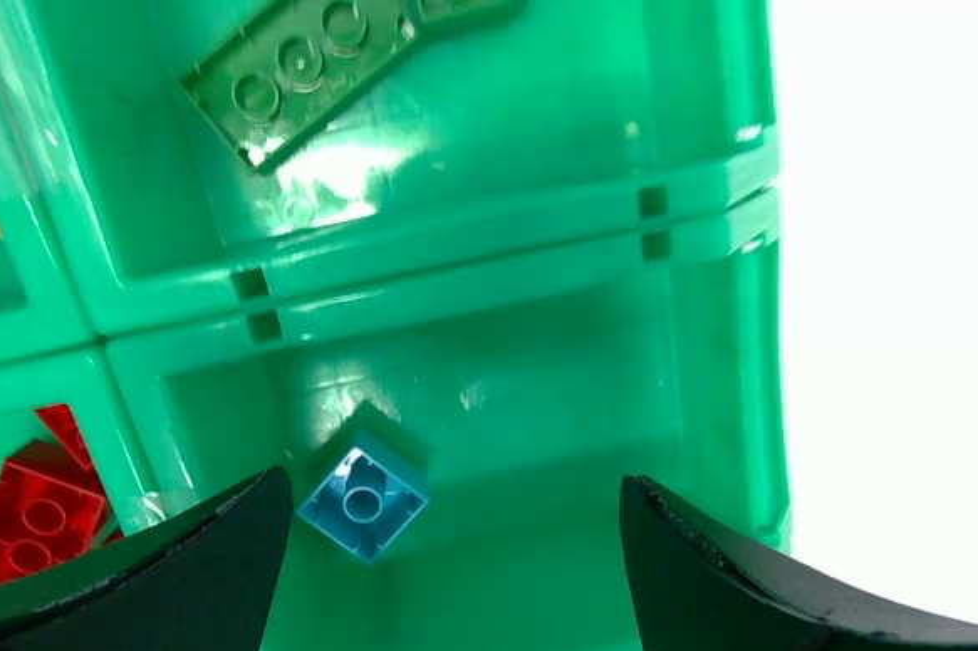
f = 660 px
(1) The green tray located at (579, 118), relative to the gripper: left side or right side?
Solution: It's right for the green tray located at (579, 118).
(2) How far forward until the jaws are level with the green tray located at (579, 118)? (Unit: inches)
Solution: 4.8 in from the fingertips.
